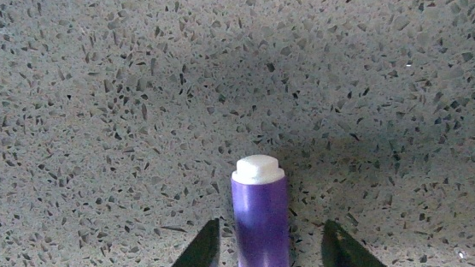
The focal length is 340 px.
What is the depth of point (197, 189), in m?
0.10
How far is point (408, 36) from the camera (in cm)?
9.1
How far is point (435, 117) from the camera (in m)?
0.09
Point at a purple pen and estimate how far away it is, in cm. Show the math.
Location: (259, 182)
Edges: (238, 260), (288, 257)
Size in pixels = √((288 − 238)² + (260 − 257)²) = 50 px
Real size ≈ 1.4 cm
Depth = focal length × real size ÷ size in pixels = 340 × 1.4 ÷ 50 = 9.5 cm
